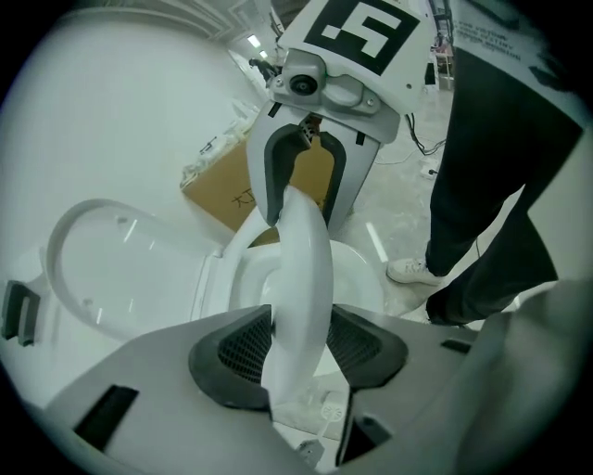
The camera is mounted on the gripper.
### Give me the range from the camera to the spot at pixel column 363, row 125. (Unit: millimetres) Roughly is fine.
78

### Which is more close to camera, the spot at pixel column 424, row 185 or the spot at pixel column 330, row 166?
spot at pixel column 330, row 166

### How much farther from the camera is the spot at pixel column 403, row 166 than the spot at pixel column 389, row 236, in millimetres? Roughly is fine.
151

### In this photo, does the spot at pixel column 388, row 134 lie less than 30 mm from the point the shot was taken from? (Y/N)
N

### Based on this photo, what's the distance between the spot at pixel column 363, row 125 and the spot at pixel column 183, row 147, in millimetres? Roughly is fine.
1101

